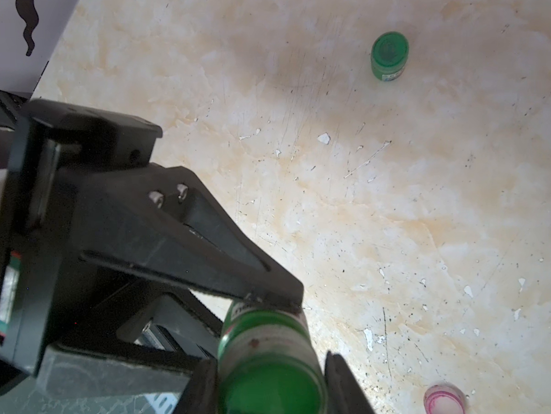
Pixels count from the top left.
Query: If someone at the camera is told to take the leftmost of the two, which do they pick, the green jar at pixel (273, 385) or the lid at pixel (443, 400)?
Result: the green jar
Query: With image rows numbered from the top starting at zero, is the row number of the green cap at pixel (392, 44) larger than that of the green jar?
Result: no
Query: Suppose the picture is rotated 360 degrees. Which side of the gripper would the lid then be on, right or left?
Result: right
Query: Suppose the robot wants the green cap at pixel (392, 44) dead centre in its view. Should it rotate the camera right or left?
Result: right
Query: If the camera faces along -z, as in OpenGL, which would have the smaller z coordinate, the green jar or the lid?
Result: the lid
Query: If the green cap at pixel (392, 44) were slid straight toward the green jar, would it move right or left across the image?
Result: left
